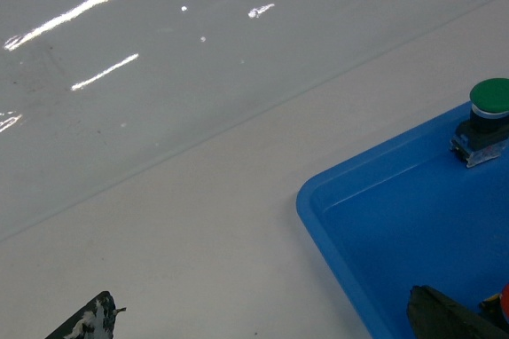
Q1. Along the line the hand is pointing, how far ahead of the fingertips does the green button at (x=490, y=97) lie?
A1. 22.3 cm more.

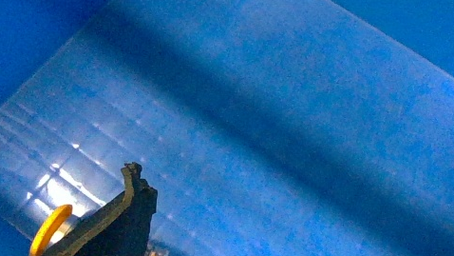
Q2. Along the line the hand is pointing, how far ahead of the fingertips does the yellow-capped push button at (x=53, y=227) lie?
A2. 8.2 cm more.

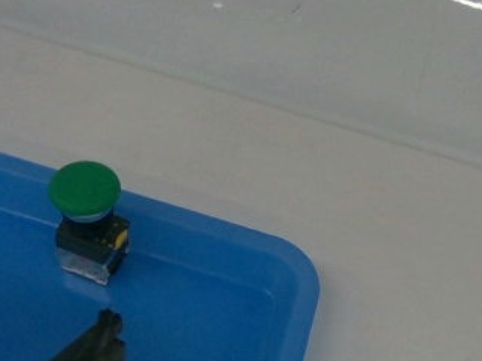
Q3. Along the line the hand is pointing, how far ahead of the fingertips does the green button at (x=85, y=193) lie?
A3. 20.1 cm more.

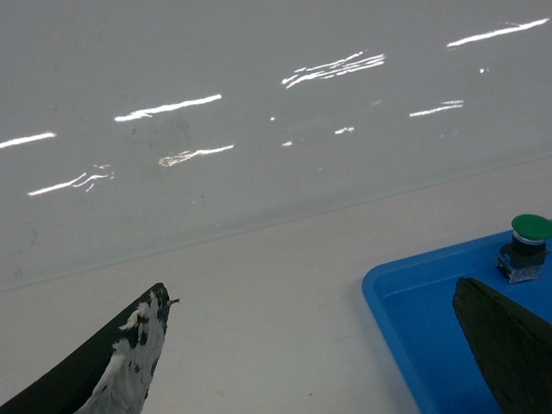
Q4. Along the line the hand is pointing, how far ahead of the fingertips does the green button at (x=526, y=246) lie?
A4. 21.6 cm more.

